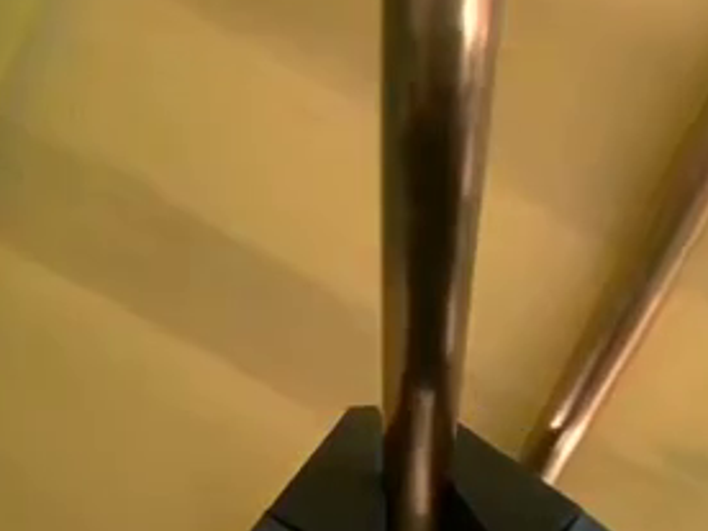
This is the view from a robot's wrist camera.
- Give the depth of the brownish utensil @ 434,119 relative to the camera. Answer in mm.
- 71 mm
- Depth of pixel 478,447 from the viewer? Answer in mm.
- 91 mm
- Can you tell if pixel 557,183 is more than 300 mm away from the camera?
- no
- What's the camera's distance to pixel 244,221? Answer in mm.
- 127 mm
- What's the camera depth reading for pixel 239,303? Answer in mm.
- 127 mm
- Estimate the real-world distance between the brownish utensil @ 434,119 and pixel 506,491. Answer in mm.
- 36 mm
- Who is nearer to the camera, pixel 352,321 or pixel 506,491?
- pixel 506,491
